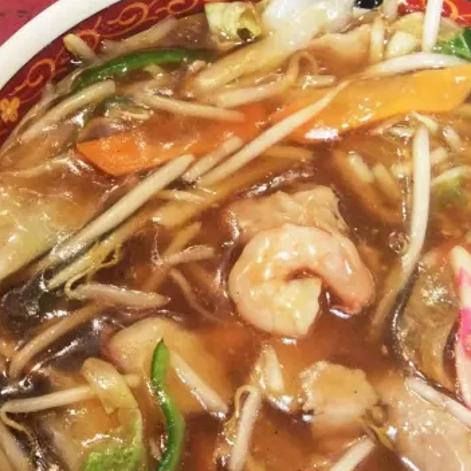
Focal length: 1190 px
How broad is the shrimp?
3.7 cm
